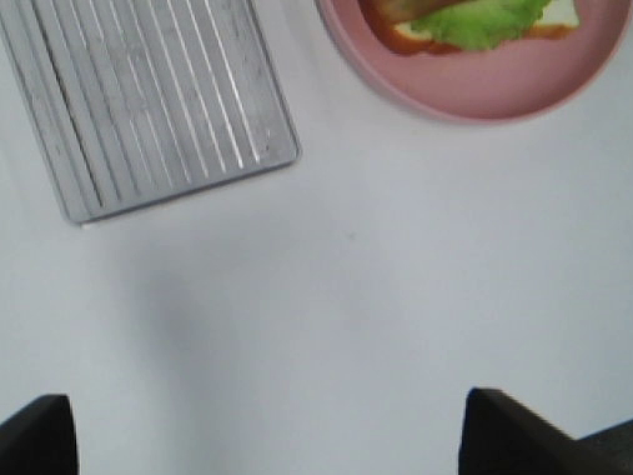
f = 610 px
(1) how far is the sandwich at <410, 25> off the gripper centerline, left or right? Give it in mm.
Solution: 91 millimetres to the right.
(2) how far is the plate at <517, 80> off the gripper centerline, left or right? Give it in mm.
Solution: 167 millimetres to the right.
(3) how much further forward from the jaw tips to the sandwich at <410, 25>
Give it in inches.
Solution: Approximately 11.9 inches.
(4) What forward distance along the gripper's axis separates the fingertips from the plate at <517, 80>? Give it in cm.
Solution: Approximately 31.8 centimetres.
